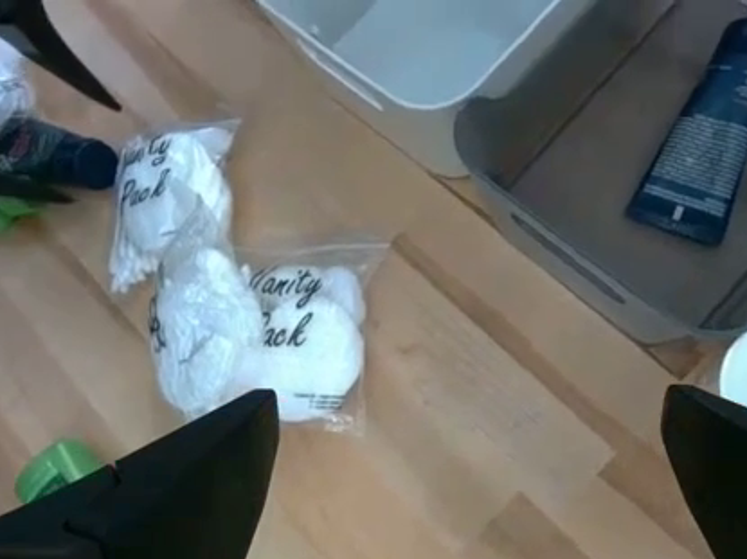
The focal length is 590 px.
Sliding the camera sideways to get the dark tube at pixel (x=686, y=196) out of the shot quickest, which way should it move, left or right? left
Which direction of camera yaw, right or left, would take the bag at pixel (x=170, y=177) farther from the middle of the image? right
